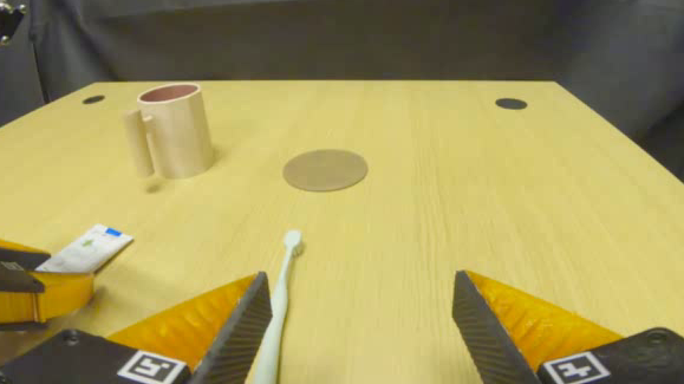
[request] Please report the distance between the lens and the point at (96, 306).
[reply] ~0.246 meters
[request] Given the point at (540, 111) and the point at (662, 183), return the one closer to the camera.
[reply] the point at (662, 183)
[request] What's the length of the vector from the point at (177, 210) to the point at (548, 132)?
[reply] ~0.474 meters
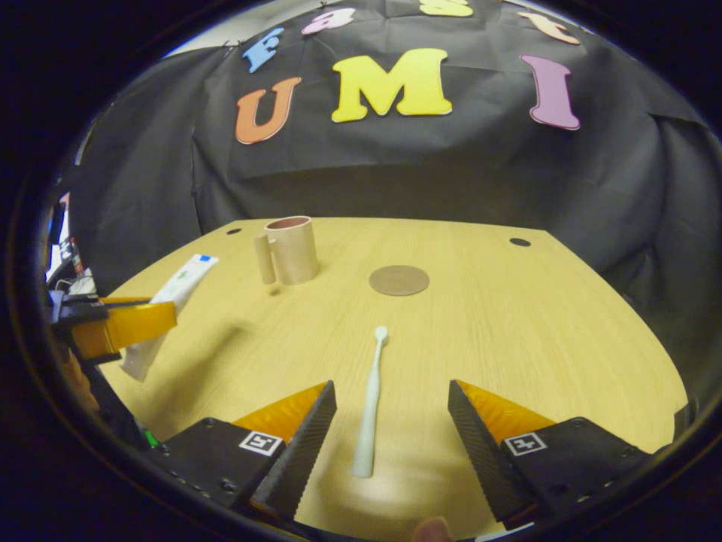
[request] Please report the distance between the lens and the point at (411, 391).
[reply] ~0.191 meters
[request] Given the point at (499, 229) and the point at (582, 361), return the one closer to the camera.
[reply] the point at (582, 361)
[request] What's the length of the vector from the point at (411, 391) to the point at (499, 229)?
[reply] ~0.569 meters
